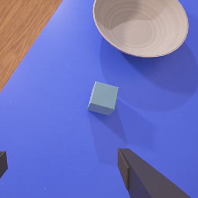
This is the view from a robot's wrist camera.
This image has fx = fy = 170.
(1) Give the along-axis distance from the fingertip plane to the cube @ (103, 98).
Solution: 121 mm.
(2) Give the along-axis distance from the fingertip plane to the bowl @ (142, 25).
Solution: 245 mm.
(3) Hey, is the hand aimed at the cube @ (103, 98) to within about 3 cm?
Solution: No.
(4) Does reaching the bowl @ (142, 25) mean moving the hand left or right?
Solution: Right.
